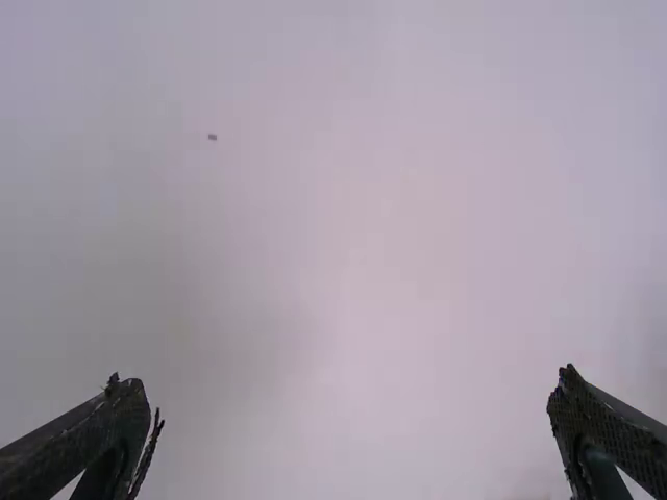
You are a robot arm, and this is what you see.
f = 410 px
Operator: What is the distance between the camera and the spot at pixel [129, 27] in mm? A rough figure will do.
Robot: 186
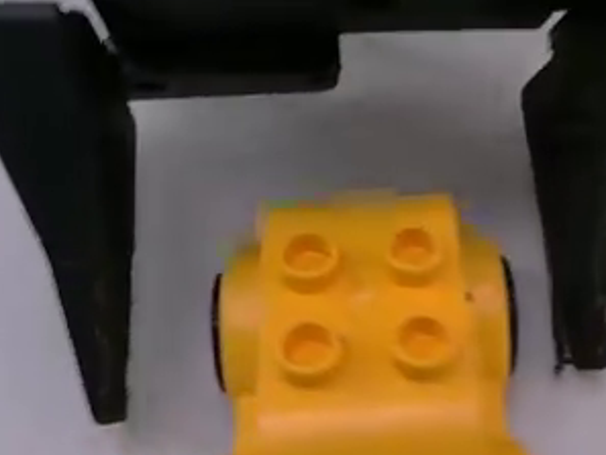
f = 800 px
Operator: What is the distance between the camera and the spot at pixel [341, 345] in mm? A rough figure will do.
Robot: 120
